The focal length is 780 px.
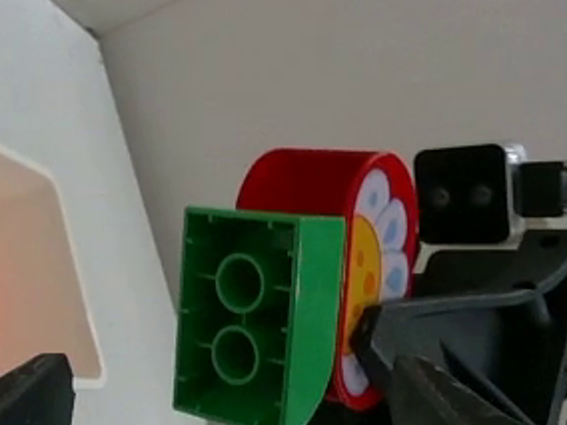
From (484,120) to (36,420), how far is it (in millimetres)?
816

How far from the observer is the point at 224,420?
0.167 metres

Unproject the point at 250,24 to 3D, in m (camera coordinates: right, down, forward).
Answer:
(-0.041, -0.228, 0.980)

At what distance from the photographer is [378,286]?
0.634ft

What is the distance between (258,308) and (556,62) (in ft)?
2.602

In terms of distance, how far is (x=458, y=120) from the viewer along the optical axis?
2.917 ft

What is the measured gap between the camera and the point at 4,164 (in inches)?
17.66

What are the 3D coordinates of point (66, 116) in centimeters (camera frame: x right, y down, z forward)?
(-21.7, -9.5, 79.1)

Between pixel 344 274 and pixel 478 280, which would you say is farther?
pixel 478 280

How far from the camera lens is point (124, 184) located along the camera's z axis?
0.885 metres

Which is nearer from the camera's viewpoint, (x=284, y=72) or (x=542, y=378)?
(x=542, y=378)

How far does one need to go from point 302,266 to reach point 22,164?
1.104 feet

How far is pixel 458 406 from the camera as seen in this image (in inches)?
4.38

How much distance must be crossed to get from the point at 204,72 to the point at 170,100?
55 millimetres

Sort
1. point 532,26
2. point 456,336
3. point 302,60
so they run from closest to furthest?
point 456,336 < point 532,26 < point 302,60

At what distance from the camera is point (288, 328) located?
0.522 feet

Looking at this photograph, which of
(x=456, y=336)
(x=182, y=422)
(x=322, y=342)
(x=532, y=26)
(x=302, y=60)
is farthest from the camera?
(x=302, y=60)

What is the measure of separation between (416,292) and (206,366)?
130 millimetres

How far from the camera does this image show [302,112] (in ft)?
3.084

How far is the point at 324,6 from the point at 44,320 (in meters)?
0.613

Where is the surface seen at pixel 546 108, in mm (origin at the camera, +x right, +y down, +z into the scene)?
(286, -112, 868)

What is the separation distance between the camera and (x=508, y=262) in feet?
0.860

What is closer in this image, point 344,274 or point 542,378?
point 344,274
